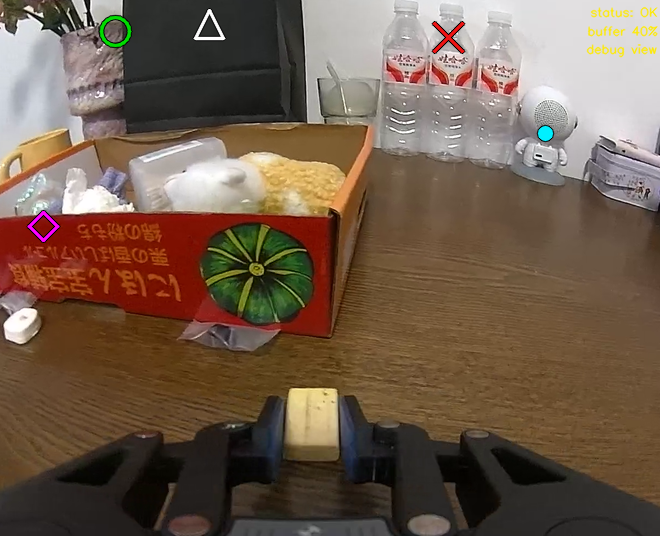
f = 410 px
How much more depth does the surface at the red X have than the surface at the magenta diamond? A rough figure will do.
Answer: Approximately 26 centimeters.
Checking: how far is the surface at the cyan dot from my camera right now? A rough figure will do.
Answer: The camera is 47 centimeters from the surface at the cyan dot.
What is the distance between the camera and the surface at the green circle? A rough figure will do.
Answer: I'd say 50 centimeters.
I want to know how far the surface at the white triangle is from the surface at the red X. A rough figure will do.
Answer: Around 31 centimeters.
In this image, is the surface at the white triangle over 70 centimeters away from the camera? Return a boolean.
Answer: false
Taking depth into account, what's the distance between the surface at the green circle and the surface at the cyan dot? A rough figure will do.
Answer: Around 65 centimeters, point to point.
